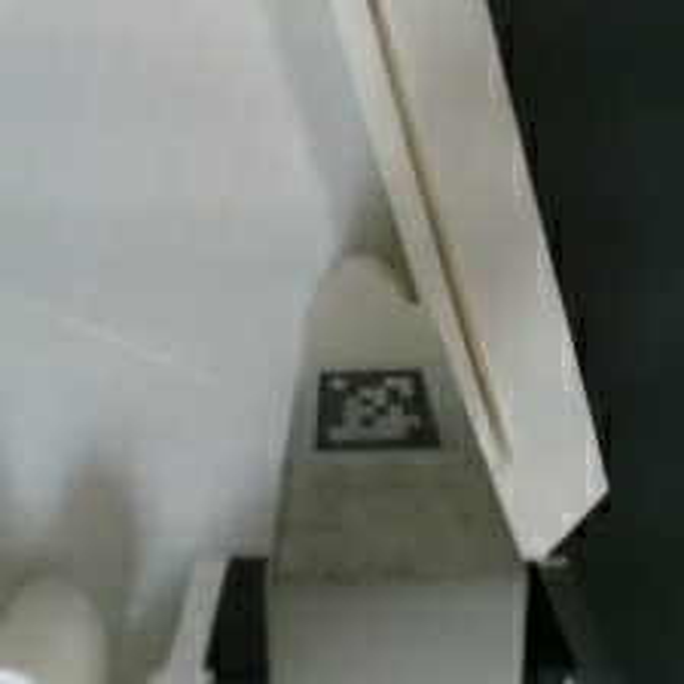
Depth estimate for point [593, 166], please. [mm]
141 mm or so.
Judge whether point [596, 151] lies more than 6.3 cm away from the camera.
yes
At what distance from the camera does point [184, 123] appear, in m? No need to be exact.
Roughly 0.13 m from the viewpoint.
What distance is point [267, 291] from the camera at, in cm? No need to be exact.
Around 14 cm.
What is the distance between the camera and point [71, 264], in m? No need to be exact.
Estimated at 0.14 m.
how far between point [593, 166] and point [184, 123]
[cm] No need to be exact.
Roughly 12 cm.
